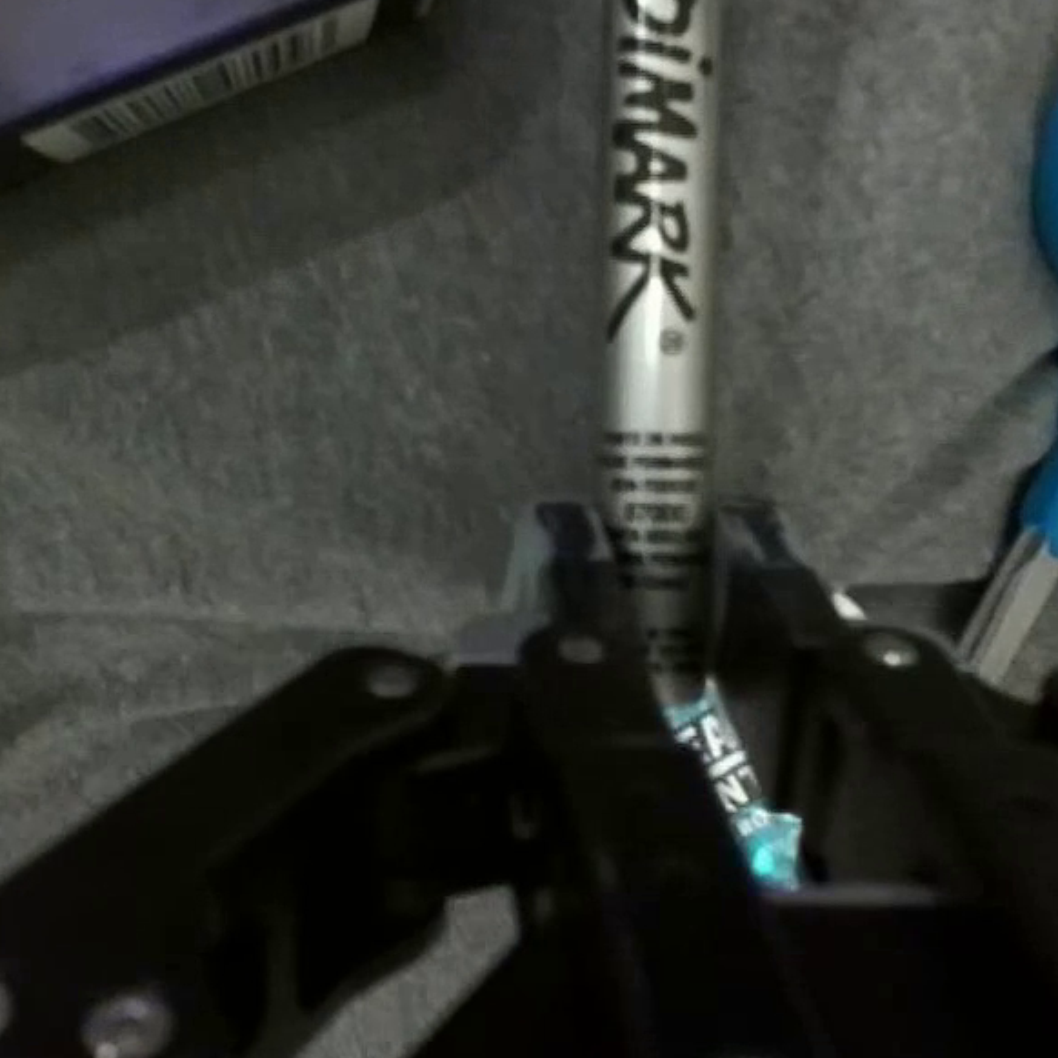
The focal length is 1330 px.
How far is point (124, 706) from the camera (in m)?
0.25
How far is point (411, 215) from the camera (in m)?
0.24
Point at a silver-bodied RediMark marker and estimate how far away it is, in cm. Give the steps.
Location: (657, 533)
Edge pixels: (604, 230), (715, 233)
Size in pixels = √((715 - 604)² + (233 - 230)²) = 111 px
Physical size ≈ 1.4 cm
Distance from the camera = focal length × physical size / size in pixels = 1330 × 1.4 / 111 = 16.8 cm
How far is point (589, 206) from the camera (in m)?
0.24
